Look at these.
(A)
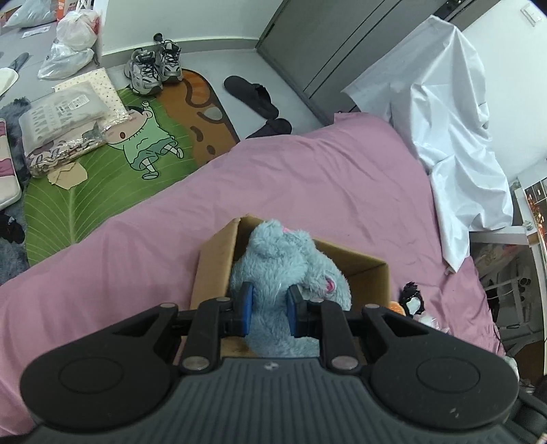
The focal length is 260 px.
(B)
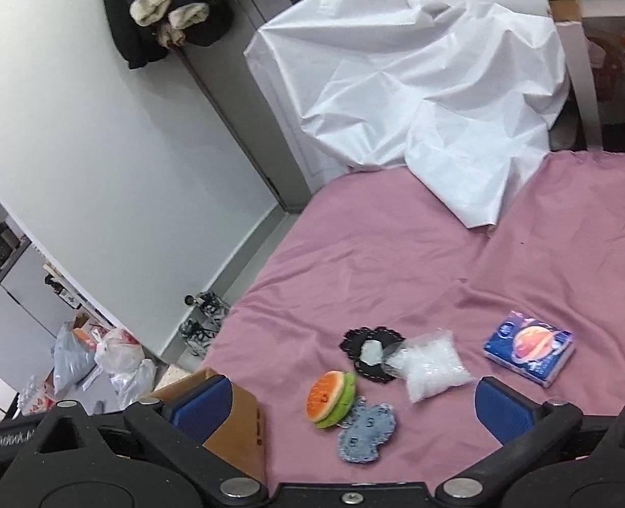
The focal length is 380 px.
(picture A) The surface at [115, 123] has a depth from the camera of 69 centimetres.
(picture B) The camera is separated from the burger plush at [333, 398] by 34 centimetres.
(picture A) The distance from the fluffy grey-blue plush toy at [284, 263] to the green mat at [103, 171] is 74 centimetres.
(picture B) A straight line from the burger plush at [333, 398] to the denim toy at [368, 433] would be 5 centimetres long.
